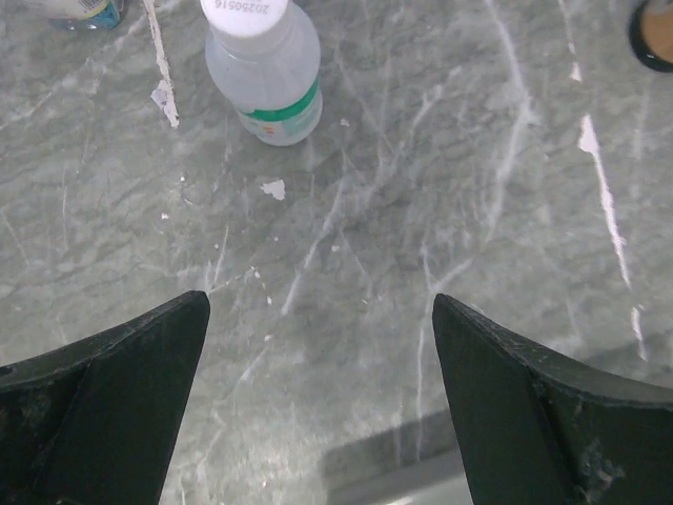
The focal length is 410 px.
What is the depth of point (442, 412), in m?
0.233
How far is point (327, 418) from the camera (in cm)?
23.2
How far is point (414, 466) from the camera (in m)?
0.232
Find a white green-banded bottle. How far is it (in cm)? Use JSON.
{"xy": [264, 74], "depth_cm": 15.2}
